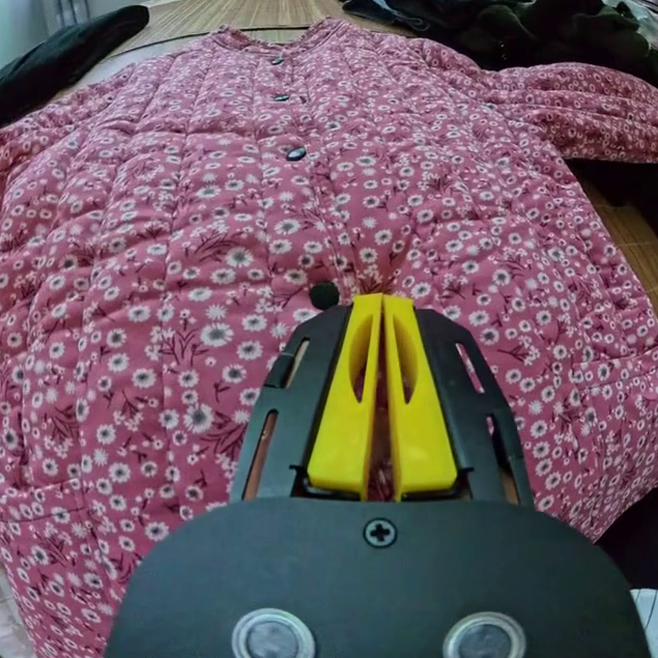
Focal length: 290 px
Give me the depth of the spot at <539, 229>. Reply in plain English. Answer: The z-distance from the camera to the spot at <539, 229> is 18.5 cm.
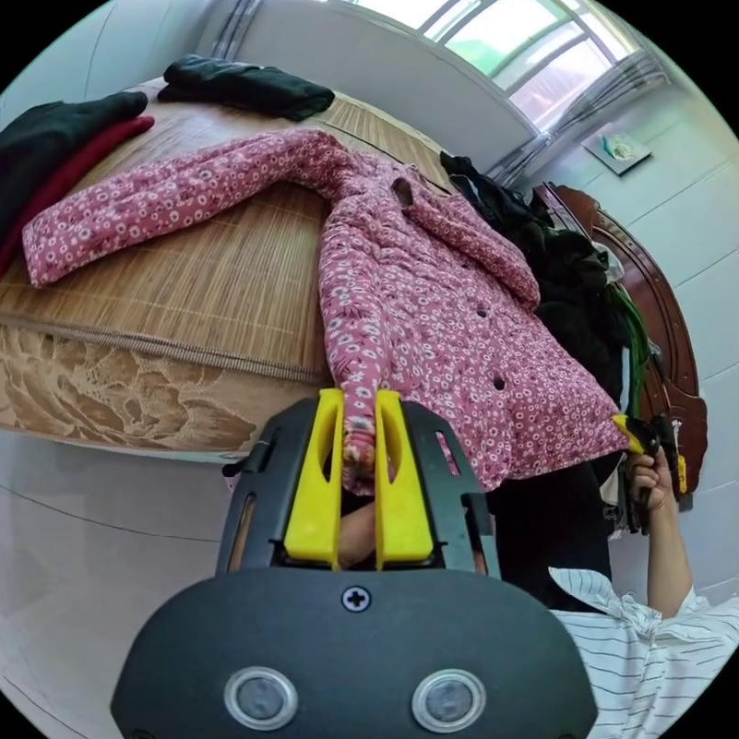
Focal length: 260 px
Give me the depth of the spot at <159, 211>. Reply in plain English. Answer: The z-distance from the camera to the spot at <159, 211> is 18.2 cm.
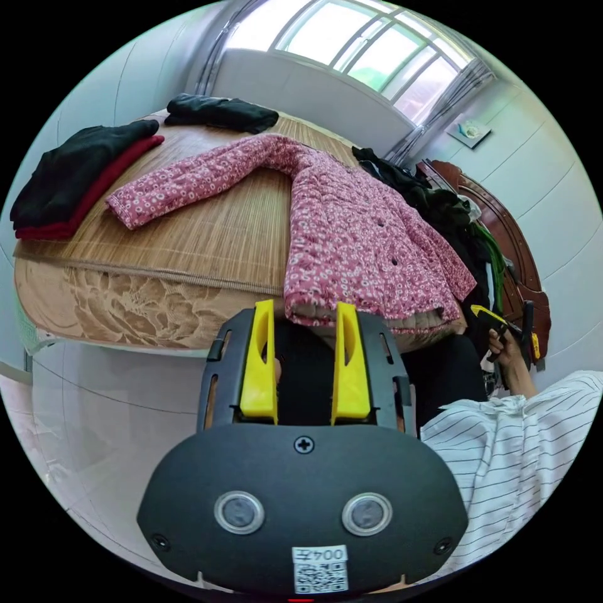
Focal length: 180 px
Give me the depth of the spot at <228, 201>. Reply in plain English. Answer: The z-distance from the camera to the spot at <228, 201> is 29.8 cm.
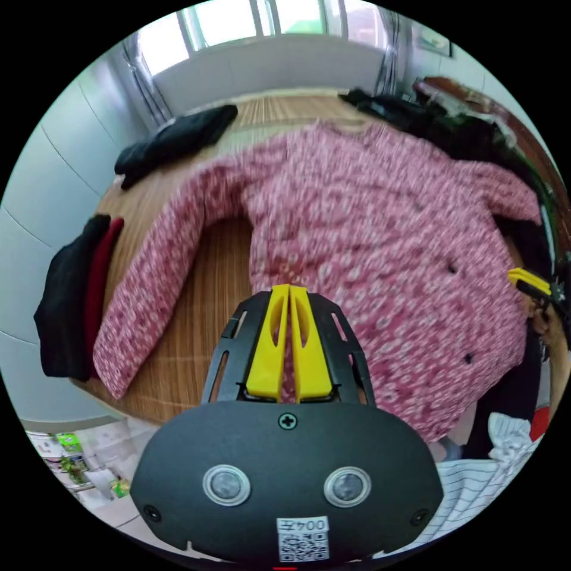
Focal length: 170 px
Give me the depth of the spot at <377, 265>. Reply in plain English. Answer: The z-distance from the camera to the spot at <377, 265> is 18.2 cm.
